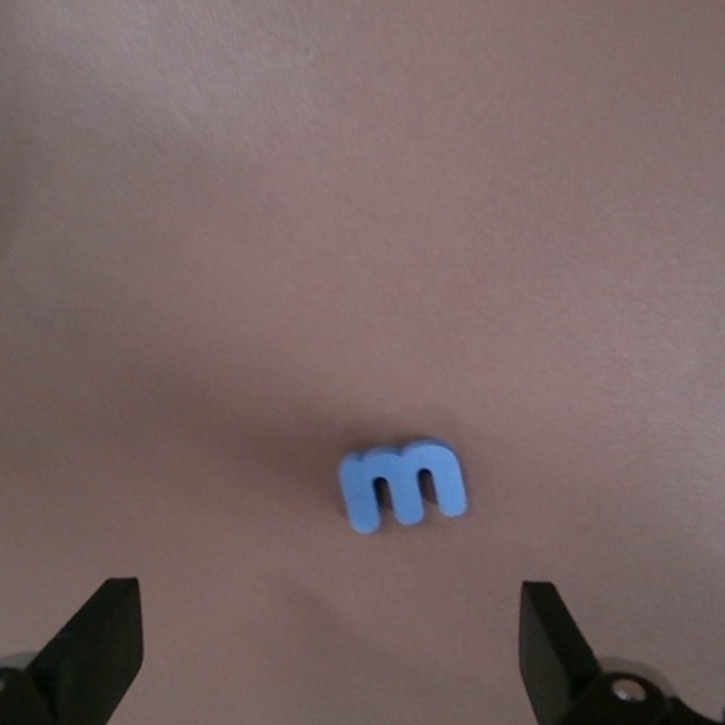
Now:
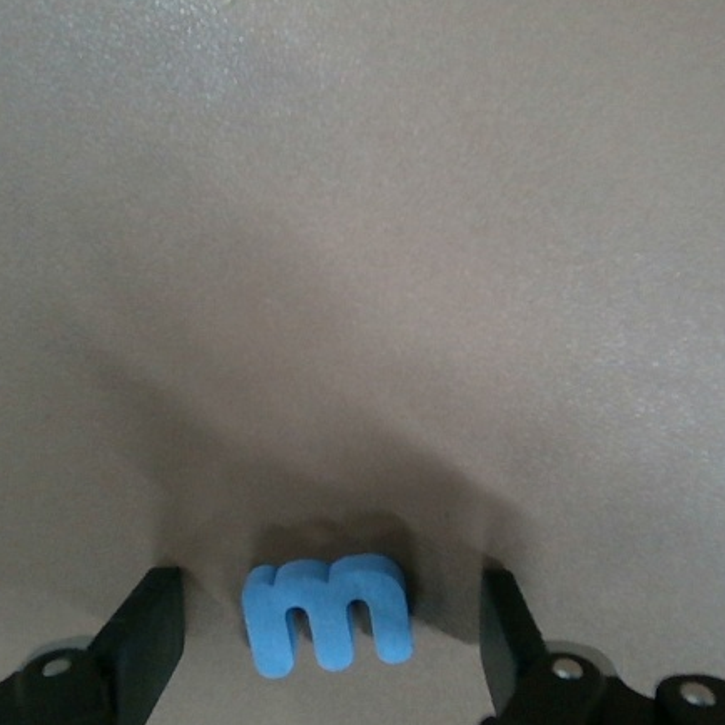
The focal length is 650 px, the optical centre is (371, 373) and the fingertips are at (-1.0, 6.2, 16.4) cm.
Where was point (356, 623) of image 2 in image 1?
[424, 486]
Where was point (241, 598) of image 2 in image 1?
[338, 474]
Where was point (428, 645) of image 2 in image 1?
[479, 502]
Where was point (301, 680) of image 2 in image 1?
[385, 533]
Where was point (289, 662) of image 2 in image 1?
[376, 519]
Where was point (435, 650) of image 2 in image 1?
[484, 506]
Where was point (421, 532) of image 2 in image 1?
[464, 417]
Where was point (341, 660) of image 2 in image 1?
[415, 516]
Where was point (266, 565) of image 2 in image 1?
[355, 449]
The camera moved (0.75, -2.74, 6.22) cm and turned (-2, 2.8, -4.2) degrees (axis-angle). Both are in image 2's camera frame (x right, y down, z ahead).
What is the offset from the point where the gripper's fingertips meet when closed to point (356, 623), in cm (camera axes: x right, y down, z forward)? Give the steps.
In image 1: (424, 486)
Lens distortion: small
Corrected for the turn = (424, 486) rotated by (2, -2.8, 4.2) degrees = (384, 465)
Parallax in y = 465 - 623 = -158 px
Pixels from centre = 465 - 373 = 92 px
Depth = (focal length · move down - pixels from centre · move ahead) / parallax = (650 · (-2.74) - 92 · 6.22) / (-158) = (-1781 - 572.24) / (-158) = -2353.24 / (-158) = 14.9 cm
Right of the camera = (x - centre x) · depth / focal length = (356 - 371) · 14.9 / 650 = -0.3 cm
Down from the camera = (y - centre y) · depth / focal length = (623 - 373) · 14.9 / 650 = 5.7 cm
Offset = (right, down, depth) - fingertips = (-0.3, 5.7, 14.9) - (-1.0, 6.2, 16.4) = (0.7, -0.5, -1.5) cm
Is that point where the fingertips would close? yes
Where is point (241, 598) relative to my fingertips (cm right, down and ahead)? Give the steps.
In image 1: (338, 474)
Lens distortion: small
Corrected for the turn = (338, 474) rotated by (2, -2.8, 4.2) degrees = (300, 447)
Parallax in y = 447 - 598 = -151 px
Pixels from centre = 447 - 373 = 74 px
Depth = (focal length · move down - pixels from centre · move ahead) / parallax = (650 · (-2.74) - 74 · 6.22) / (-151) = (-1781 - 460.28) / (-151) = -2241.28 / (-151) = 14.8 cm
Right of the camera = (x - centre x) · depth / focal length = (241 - 371) · 14.8 / 650 = -3.0 cm
Down from the camera = (y - centre y) · depth / focal length = (598 - 373) · 14.8 / 650 = 5.1 cm
Offset = (right, down, depth) - fingertips = (-3.0, 5.1, 14.8) - (-1.0, 6.2, 16.4) = (-2.0, -1.1, -1.6) cm
Is that point where the fingertips would close? maybe
